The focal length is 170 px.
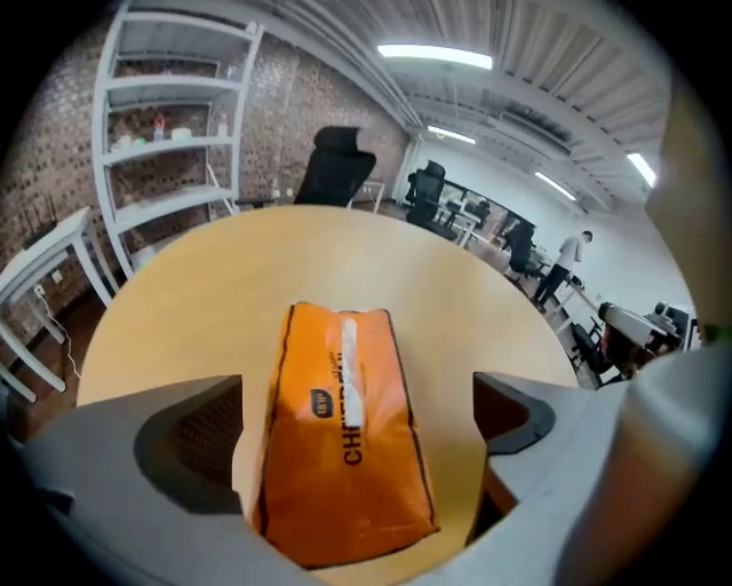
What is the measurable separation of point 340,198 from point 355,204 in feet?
10.94

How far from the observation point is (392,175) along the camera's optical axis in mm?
4679

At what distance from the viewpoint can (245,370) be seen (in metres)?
0.14

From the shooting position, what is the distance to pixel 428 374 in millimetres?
189

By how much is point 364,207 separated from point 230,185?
111.19 inches

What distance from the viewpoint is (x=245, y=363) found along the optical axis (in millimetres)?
149

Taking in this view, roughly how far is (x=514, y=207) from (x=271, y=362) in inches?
250.83

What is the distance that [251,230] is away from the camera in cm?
33.6

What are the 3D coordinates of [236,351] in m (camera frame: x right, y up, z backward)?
(-0.136, -0.064, -0.155)

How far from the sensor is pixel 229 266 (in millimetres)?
240

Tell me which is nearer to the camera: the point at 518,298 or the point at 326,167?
the point at 518,298

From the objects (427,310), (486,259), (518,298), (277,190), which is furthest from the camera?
(486,259)

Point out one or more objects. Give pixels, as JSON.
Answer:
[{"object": "packet", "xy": [342, 435]}]

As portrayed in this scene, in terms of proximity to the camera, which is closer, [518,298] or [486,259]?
[518,298]

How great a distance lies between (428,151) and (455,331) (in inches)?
240.05

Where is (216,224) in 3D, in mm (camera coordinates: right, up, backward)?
(-345, 158, -319)

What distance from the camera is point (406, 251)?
17.75 inches

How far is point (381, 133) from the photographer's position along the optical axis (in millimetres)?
3048
